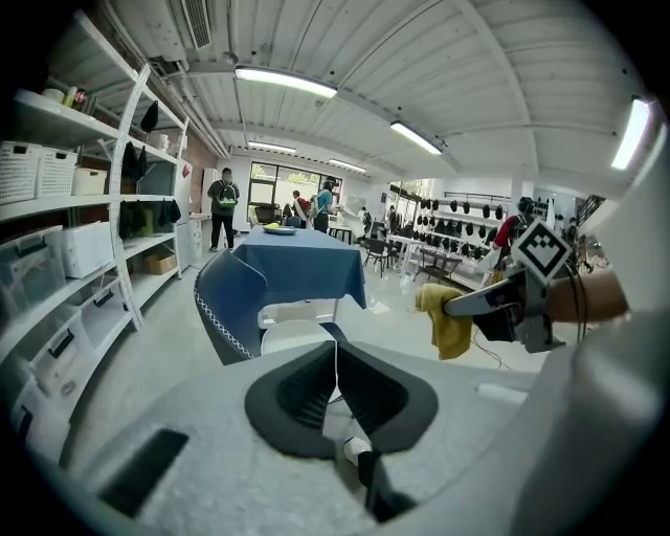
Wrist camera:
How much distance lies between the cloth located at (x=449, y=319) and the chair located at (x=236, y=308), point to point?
0.48 m.
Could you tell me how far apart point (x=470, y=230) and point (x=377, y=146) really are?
3.00 m.
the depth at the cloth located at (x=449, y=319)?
0.20 m.
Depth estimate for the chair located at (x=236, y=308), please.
0.38 m.
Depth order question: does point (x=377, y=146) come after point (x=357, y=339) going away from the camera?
Yep.
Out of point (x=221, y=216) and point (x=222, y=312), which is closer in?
Point (x=222, y=312).
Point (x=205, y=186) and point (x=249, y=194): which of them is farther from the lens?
Point (x=249, y=194).
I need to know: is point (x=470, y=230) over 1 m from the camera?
Yep.
